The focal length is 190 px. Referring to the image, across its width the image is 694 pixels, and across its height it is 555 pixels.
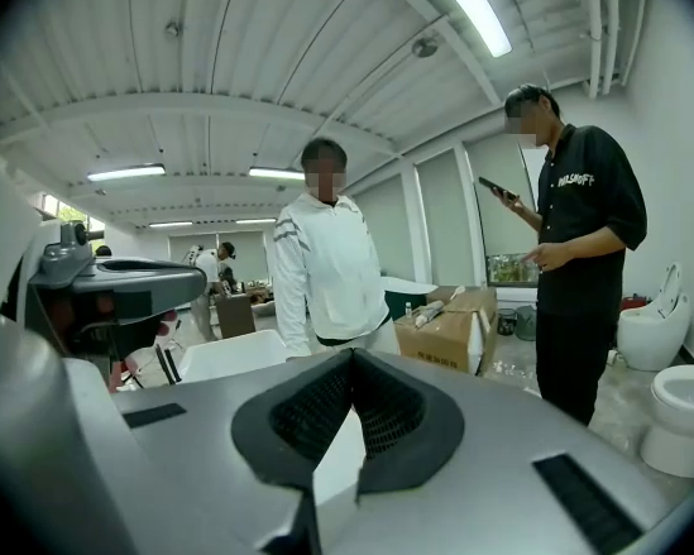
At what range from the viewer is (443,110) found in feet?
5.816

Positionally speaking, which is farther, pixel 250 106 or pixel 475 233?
pixel 475 233

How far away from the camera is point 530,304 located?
5.767ft

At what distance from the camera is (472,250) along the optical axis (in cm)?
238.0

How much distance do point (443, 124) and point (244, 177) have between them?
3501 millimetres

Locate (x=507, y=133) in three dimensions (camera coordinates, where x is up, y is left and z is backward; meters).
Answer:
(1.786, -2.027, -1.543)

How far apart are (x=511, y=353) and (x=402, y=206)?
2.767 m

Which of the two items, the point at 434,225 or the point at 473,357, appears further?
the point at 434,225

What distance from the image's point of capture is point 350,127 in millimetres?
2150

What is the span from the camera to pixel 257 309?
13.155ft

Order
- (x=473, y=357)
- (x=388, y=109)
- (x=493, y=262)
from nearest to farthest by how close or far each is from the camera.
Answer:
(x=473, y=357), (x=388, y=109), (x=493, y=262)

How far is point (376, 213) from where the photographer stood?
12.275ft

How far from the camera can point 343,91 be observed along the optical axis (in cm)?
152.3

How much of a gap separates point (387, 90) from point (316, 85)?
2.578 feet

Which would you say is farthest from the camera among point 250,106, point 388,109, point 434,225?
point 434,225

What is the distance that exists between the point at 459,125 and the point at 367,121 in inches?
52.90

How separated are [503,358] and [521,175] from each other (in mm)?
2132

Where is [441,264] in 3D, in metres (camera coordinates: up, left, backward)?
(0.185, -1.512, -2.833)

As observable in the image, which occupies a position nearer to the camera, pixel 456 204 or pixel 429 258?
pixel 456 204

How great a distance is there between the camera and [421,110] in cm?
181.8

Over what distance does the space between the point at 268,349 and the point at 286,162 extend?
117.44 inches

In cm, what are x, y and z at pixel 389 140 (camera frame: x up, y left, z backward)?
(218.9, -67.8, -257.1)

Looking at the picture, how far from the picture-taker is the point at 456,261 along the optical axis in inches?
102.35
